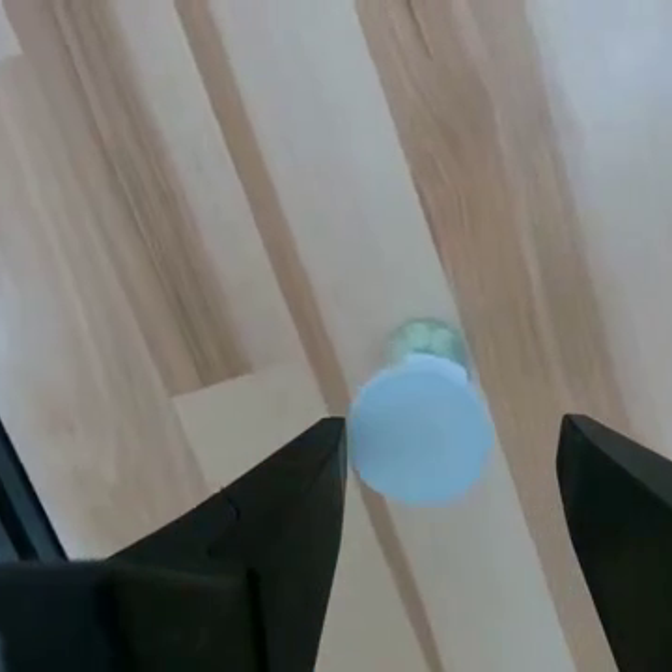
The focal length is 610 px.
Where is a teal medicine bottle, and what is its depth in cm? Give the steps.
Location: (419, 434)
Edge pixels: (365, 385), (492, 448)
Size in pixels = sqrt((492 - 365)^2 + (448 - 385)^2) = 142 px
Actual size: about 2.5 cm
Depth = focal length * actual size / size in pixels = 610 * 2.5 / 142 = 10.7 cm
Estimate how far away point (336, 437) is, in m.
0.10
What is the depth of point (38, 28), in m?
0.16
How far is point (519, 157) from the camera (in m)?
0.15
